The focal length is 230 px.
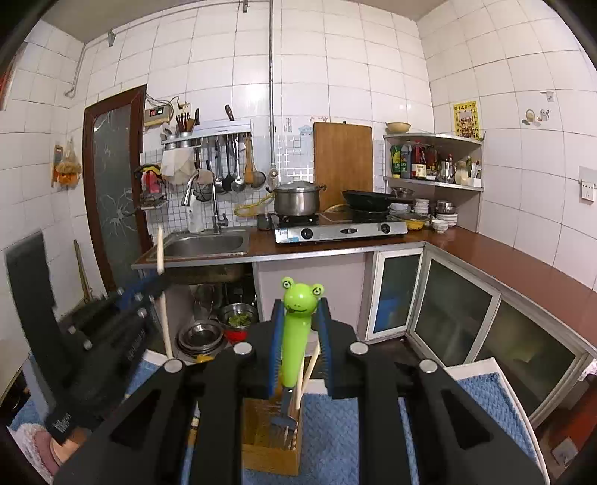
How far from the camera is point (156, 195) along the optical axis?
1.252 meters

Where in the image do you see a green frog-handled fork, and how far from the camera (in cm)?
[294, 335], 11.5 cm

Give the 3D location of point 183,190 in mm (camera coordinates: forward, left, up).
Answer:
(1378, 774, 366)

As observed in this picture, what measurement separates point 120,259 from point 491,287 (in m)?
2.369

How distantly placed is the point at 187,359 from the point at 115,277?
108.5 centimetres

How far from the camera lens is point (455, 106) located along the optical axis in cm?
121.4

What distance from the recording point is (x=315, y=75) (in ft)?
4.196

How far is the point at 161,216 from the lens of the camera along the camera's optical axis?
140.1 cm

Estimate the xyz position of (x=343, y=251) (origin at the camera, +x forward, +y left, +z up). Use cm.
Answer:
(104.1, -20.3, -2.7)

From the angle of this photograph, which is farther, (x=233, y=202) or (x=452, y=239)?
(x=233, y=202)

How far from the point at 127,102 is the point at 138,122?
0.784 ft

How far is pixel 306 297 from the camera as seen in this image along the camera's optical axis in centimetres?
11.5

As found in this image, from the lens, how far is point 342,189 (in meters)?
1.532

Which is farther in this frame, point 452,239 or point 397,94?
point 397,94

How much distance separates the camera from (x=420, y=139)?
1.327 m

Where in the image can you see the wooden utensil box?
(265,444)

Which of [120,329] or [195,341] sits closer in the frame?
[120,329]

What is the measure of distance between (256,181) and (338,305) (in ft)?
2.926

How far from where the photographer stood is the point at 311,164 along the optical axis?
4.834ft

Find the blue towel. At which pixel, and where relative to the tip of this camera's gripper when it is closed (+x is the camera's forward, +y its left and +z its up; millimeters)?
(335, 428), offset (148, -58, -257)
